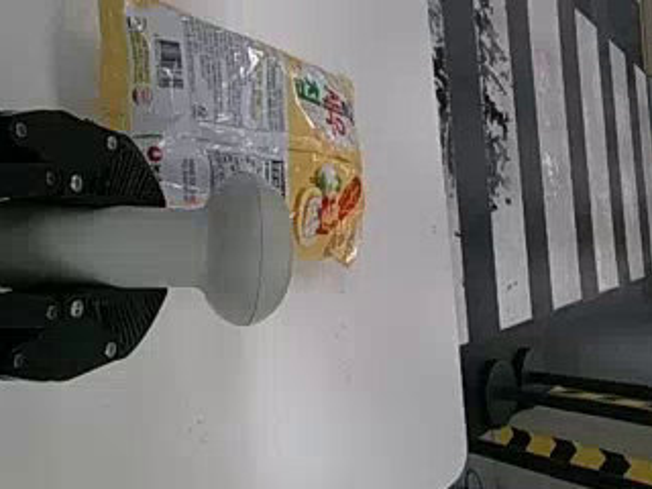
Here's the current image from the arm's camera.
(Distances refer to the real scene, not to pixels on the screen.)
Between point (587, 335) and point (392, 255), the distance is 336 centimetres.
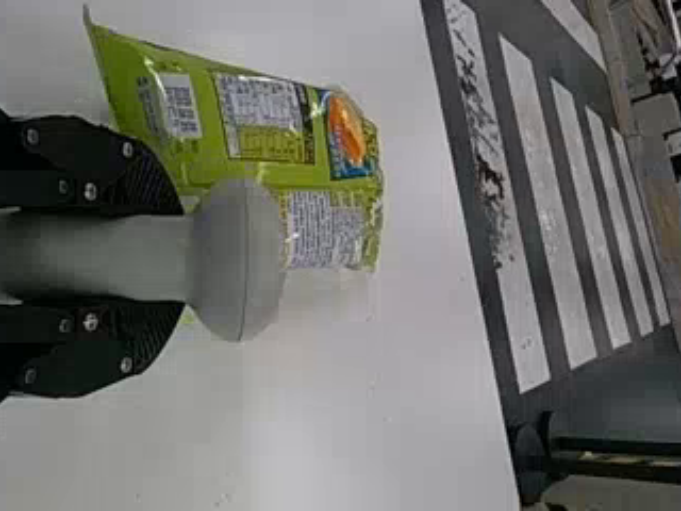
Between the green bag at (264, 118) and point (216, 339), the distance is 15 centimetres.
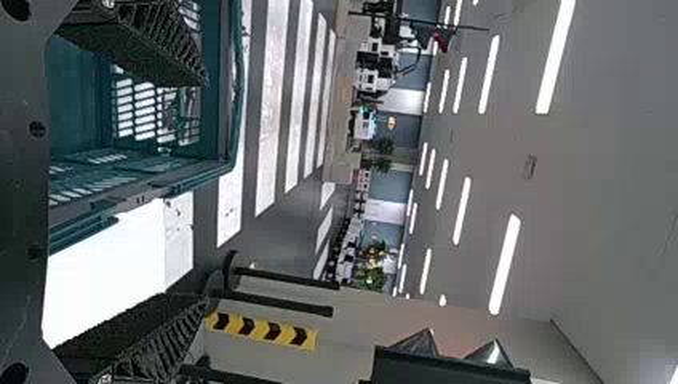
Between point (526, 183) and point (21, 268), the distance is 432 centimetres.
